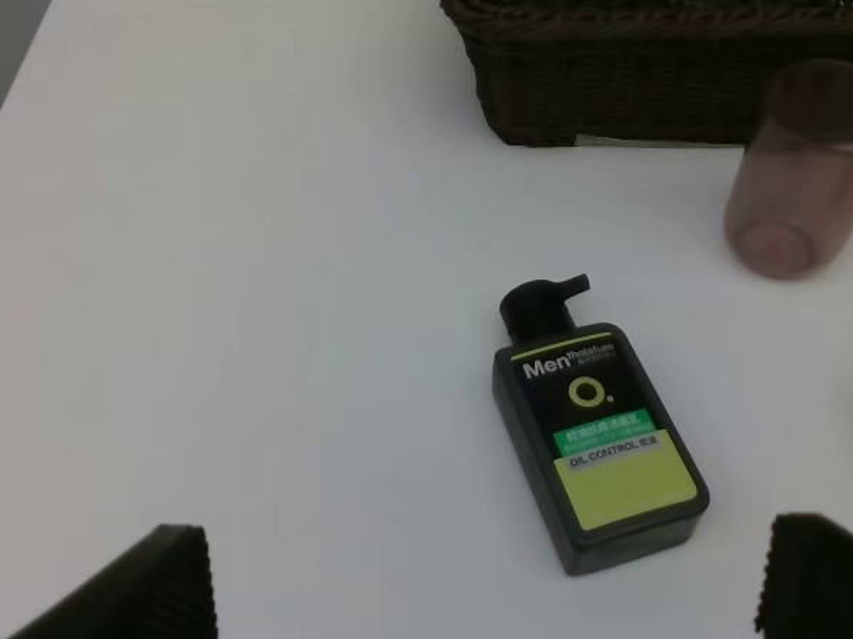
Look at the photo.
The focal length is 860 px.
The translucent pink cup seen at (813, 166) lies at roughly 40.4cm from the camera.
Compared with the jaws, the translucent pink cup seen at (813, 166) is off to the right.
To line up with the dark green pump bottle seen at (599, 445), the gripper must shift right.
